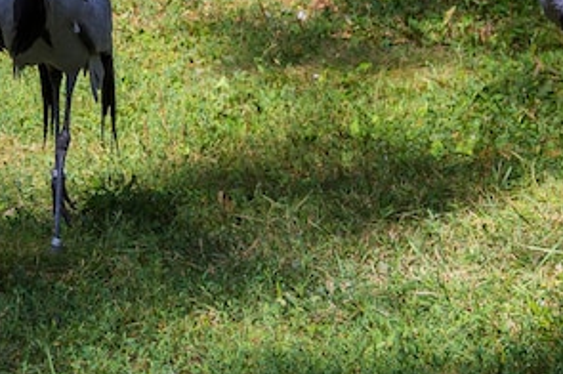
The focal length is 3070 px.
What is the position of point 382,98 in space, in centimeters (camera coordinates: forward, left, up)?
(1504, -50, 43)

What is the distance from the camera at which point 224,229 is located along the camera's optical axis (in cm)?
1240

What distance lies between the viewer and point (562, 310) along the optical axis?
429 inches

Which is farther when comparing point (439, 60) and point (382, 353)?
point (439, 60)

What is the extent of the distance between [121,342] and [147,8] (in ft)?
23.0

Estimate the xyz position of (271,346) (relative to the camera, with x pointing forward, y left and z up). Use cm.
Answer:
(1055, 3, -55)

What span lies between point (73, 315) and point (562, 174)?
306cm

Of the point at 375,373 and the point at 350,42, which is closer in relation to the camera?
the point at 375,373

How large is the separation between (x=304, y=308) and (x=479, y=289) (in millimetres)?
661

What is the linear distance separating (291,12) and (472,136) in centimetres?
370

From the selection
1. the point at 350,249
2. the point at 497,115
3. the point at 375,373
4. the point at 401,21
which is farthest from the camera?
the point at 401,21

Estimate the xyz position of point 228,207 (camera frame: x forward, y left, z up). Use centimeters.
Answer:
(1274, 22, -8)

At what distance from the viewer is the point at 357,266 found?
11728 millimetres

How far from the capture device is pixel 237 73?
15654 mm

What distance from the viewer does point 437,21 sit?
16.8 meters

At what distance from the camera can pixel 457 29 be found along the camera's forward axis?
1661 centimetres

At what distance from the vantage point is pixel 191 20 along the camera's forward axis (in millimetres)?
17232

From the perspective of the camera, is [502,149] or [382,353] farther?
[502,149]

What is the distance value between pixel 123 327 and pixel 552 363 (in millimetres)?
1616

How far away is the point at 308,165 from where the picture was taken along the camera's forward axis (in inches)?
533

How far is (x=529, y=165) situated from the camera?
527 inches

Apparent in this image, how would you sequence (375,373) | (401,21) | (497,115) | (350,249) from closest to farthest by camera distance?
(375,373) → (350,249) → (497,115) → (401,21)

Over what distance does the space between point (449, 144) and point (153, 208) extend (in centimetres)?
175
